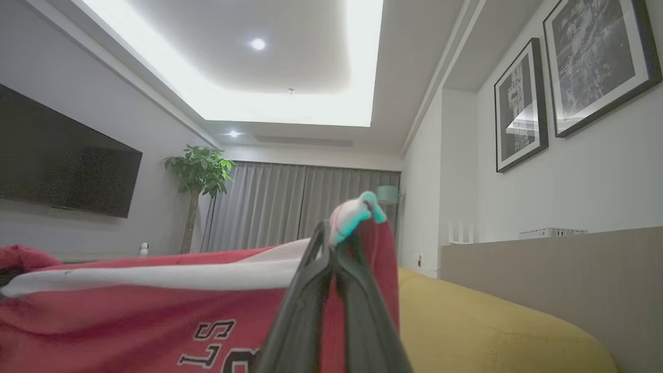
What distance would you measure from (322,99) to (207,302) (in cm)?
307.1

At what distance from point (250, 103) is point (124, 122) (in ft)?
4.400

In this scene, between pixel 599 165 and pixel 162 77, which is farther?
pixel 162 77

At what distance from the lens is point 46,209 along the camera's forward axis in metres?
1.921

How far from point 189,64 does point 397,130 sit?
248.9 centimetres

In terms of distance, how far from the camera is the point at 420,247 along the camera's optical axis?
7.647 feet

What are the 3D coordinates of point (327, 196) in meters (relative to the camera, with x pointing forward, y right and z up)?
(3.984, -0.066, 0.175)

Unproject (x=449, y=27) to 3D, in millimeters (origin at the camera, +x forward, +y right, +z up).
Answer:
(1825, 861, 1312)

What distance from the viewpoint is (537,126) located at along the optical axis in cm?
120.5

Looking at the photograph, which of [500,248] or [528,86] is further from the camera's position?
[528,86]

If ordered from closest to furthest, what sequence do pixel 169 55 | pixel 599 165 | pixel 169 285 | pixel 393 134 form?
pixel 169 285, pixel 599 165, pixel 169 55, pixel 393 134

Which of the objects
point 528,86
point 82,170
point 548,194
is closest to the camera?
point 548,194

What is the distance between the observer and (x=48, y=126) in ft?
6.028

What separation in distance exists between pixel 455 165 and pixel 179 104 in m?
3.265

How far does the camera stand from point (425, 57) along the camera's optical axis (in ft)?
6.964

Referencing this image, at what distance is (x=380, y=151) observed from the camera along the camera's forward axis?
3.979 meters

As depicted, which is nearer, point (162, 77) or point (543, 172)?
point (543, 172)

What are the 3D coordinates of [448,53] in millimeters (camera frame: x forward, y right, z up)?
(1874, 867, 1150)

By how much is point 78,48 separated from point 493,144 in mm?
3398

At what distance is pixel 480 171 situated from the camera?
6.088ft

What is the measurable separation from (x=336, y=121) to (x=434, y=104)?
4.438 feet

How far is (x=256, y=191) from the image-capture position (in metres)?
4.091

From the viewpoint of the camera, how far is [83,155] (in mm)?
2103
